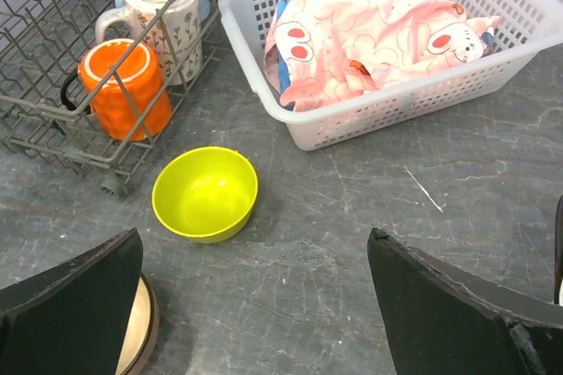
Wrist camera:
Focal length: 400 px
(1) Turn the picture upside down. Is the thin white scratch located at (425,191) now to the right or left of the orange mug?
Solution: Left
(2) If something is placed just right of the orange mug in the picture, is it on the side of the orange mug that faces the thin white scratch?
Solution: Yes
